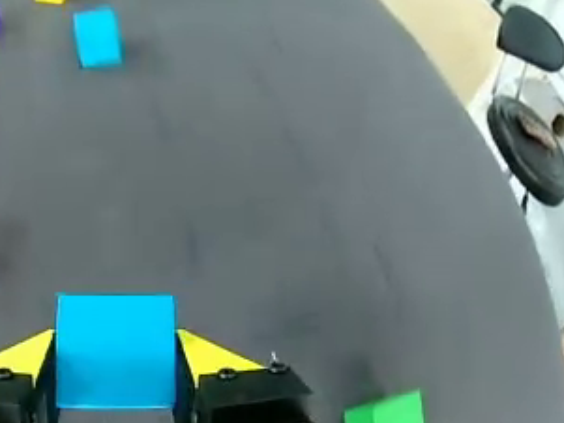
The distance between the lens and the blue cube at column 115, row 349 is 8 cm.
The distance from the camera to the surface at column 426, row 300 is 24 cm.
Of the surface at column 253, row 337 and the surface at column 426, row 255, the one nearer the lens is the surface at column 253, row 337.
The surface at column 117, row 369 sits 8 cm from the camera.
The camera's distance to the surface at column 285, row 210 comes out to 24 cm.
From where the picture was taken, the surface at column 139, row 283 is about 19 cm away.
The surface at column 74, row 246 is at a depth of 19 cm.
